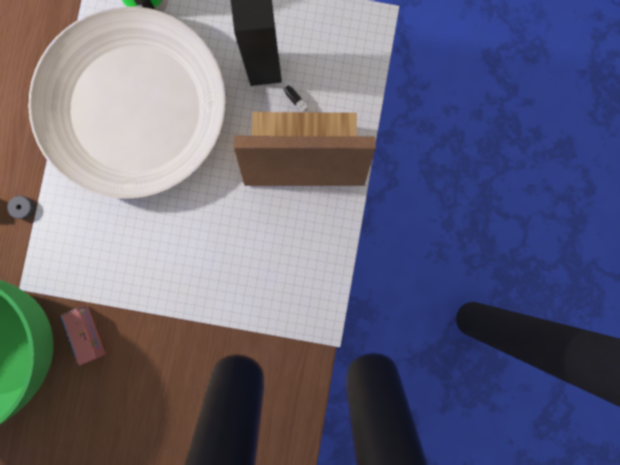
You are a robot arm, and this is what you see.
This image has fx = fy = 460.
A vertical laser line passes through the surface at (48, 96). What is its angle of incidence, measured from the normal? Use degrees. Around 37 degrees
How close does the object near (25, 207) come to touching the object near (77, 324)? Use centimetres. Around 12cm
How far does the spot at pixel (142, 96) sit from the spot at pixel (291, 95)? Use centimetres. Around 17cm
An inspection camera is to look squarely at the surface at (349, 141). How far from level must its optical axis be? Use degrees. Around 73 degrees
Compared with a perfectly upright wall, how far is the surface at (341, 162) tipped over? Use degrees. Around 17 degrees
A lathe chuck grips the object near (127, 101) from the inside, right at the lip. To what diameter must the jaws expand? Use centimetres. Around 21cm
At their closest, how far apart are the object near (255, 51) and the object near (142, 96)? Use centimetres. Around 3cm
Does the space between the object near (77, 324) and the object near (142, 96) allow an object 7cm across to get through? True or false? True
